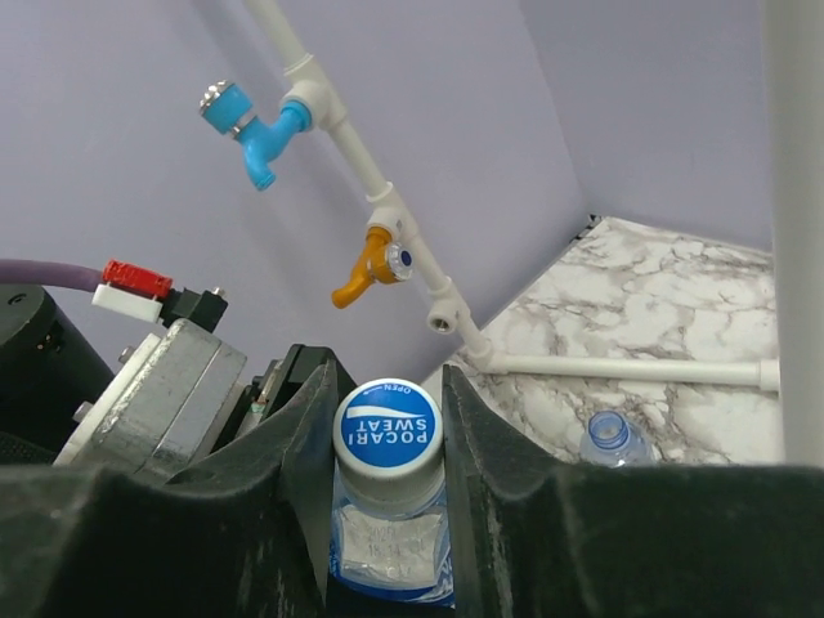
Prompt: Scanning the photo from top to bottom, do you reach the white pipe at (793, 22) before the blue label at (388, 424)?
Response: yes

Prompt: Suppose a coordinate system puts the blue label at (388, 424) at a lower x than the white pipe at (793, 22). Toward which image side, right or left, does x increase?
Response: right

Prompt: Does a tool sliding straight from the white pipe at (793, 22) to the blue label at (388, 424) move toward the image's right edge?
Response: no

